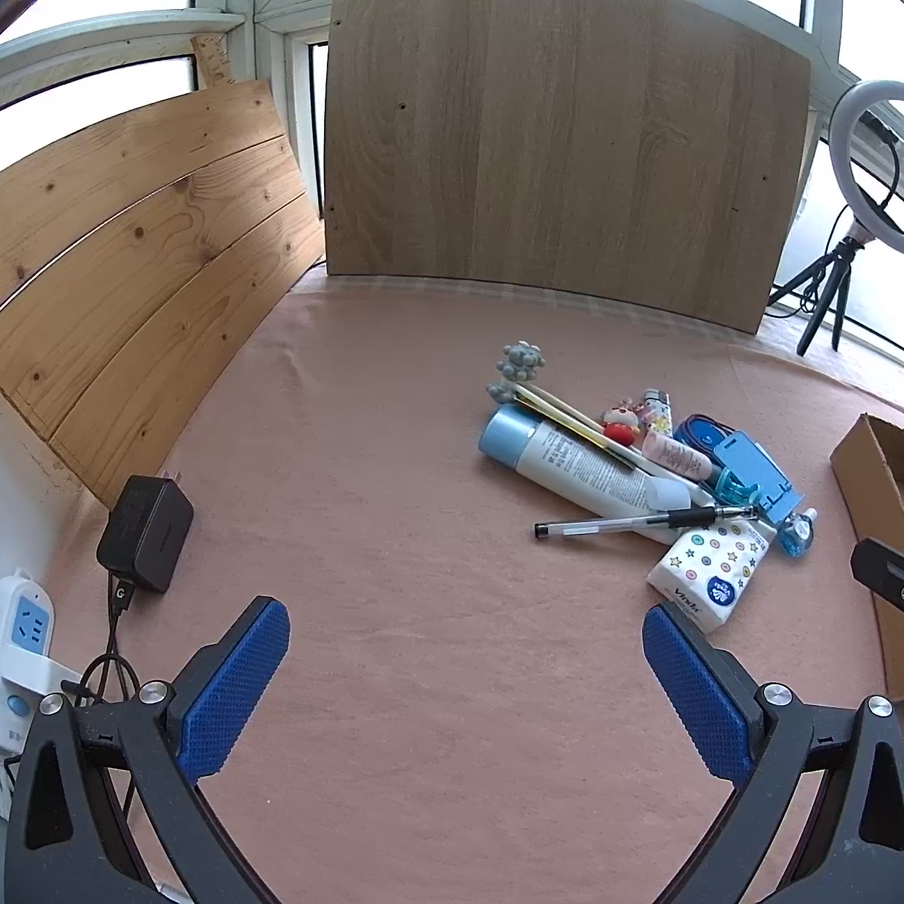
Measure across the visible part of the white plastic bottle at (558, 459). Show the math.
Real span ≈ 12.8 cm
Opposite edges: (485, 427), (671, 510)
Span in pixels = √((671 − 485)² + (510 − 427)²) = 204 px
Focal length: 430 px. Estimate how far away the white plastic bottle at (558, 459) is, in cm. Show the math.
Depth = focal length × real span ÷ span in pixels = 430 × 12.8 ÷ 204 = 27.0 cm
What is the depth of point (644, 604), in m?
0.228
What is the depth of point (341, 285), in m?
0.440
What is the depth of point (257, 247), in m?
0.367
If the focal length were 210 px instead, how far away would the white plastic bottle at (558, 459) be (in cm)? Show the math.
Depth = focal length × real span ÷ span in pixels = 210 × 12.8 ÷ 204 = 13.2 cm
